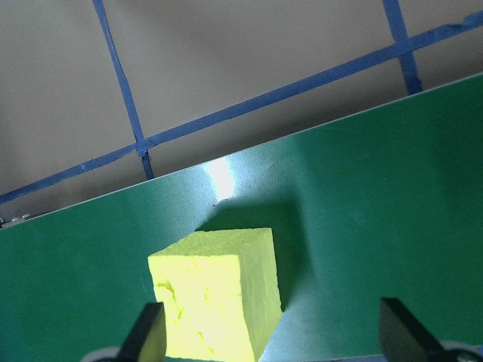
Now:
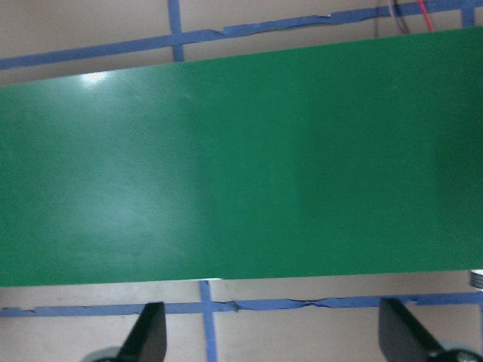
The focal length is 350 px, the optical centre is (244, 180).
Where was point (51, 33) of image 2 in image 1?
[248, 77]
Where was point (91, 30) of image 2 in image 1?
[293, 62]
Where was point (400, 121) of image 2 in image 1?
out of view
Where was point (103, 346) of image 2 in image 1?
out of view
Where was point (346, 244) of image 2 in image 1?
out of view
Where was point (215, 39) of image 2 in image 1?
[450, 34]
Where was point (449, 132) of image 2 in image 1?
out of view
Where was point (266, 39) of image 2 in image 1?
out of view
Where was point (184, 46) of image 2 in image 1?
[409, 52]
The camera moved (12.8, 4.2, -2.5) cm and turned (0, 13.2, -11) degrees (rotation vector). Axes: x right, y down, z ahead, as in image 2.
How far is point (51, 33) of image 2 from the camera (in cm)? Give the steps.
In image 1: (248, 77)
Lens distortion: small
Corrected for the turn = (248, 77) rotated by (0, -13.2, 11) degrees = (187, 70)
Parallax in x = 187 − 51 = 136 px
Pixels from centre = 187 − 244 = -57 px
Depth = (focal length × move right − pixels from centre × move ahead) ÷ parallax = (350 × 12.8 − (-57) × (-2.5)) ÷ 136 = (4480 − 142.5) ÷ 136 = 4337.5 ÷ 136 = 31.9 cm
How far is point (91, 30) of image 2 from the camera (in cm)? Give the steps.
In image 1: (293, 62)
Lens distortion: small
Corrected for the turn = (293, 62) rotated by (0, -13.2, 11) degrees = (234, 67)
Parallax in x = 234 − 91 = 143 px
Pixels from centre = 234 − 244 = -10 px
Depth = (focal length × move right − pixels from centre × move ahead) ÷ parallax = (350 × 12.8 − (-10) × (-2.5)) ÷ 143 = (4480 − 25) ÷ 143 = 4455 ÷ 143 = 31.2 cm
